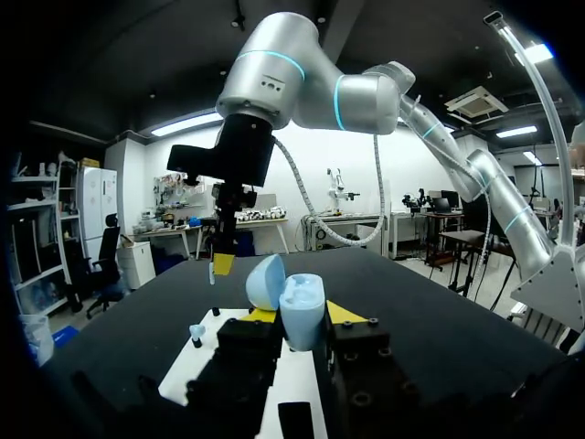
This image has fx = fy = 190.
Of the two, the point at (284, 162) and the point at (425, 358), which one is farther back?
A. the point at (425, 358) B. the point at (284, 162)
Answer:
B
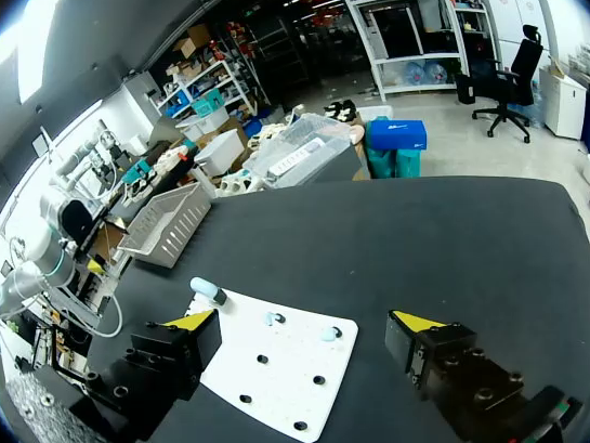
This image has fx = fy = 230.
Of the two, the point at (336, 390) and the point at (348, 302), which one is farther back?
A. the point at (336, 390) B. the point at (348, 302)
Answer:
B
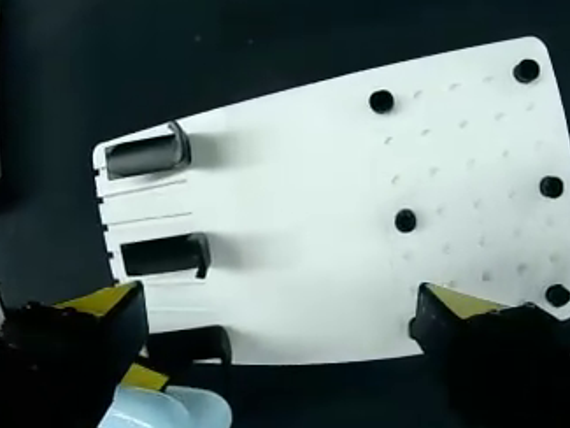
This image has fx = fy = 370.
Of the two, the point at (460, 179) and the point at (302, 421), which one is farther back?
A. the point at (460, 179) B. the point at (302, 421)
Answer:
B
